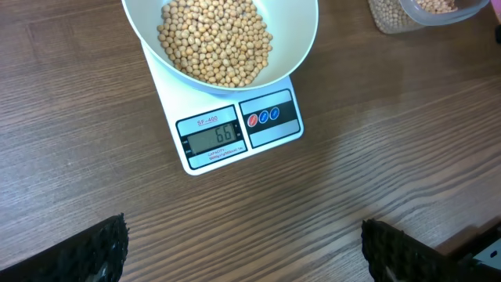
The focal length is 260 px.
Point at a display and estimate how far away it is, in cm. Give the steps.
Pixel: (214, 137)
Edges: (190, 145), (234, 131)
Size in the image = sqrt((234 - 190)**2 + (145 - 131)**2) = 46 px
Real size ~ 5.1 cm
Distance from the camera = focal length * real size / size in the image = 260 * 5.1 / 46 = 28.8 cm
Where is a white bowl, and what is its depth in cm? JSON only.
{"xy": [290, 15], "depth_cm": 26.8}
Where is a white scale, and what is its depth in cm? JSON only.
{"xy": [227, 126], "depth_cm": 28.6}
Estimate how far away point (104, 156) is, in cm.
26.4
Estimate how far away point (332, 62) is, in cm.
35.6
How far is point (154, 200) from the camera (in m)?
0.274
